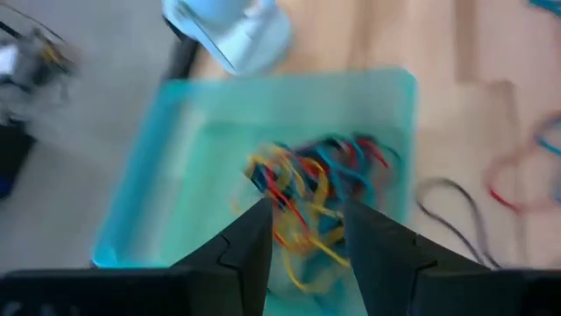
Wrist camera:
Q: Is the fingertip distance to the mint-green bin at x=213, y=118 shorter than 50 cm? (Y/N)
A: Y
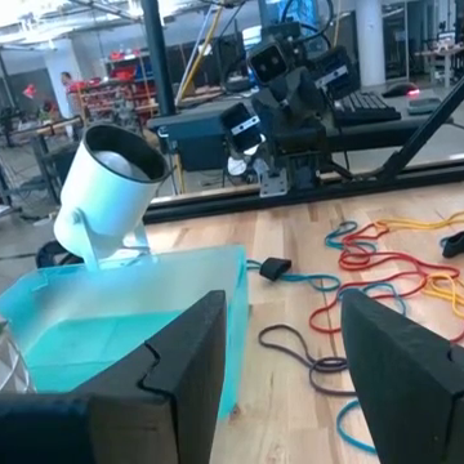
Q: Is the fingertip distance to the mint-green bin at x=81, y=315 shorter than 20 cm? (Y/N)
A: N
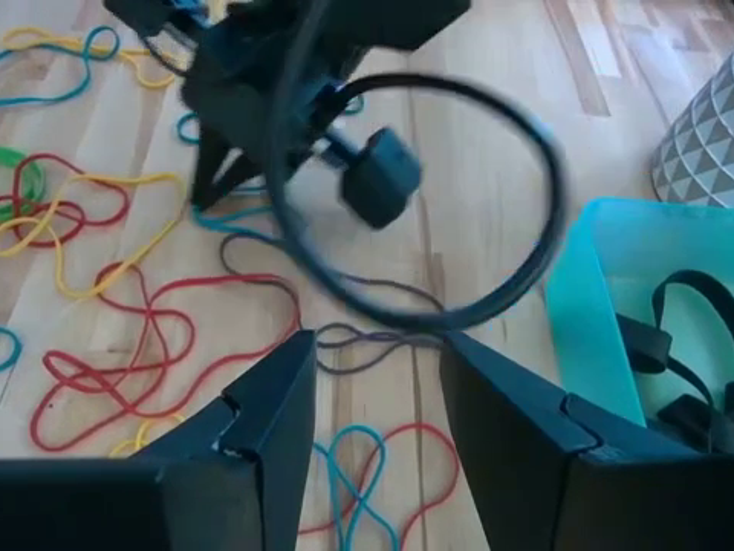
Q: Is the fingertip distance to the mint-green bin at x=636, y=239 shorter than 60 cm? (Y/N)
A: Y
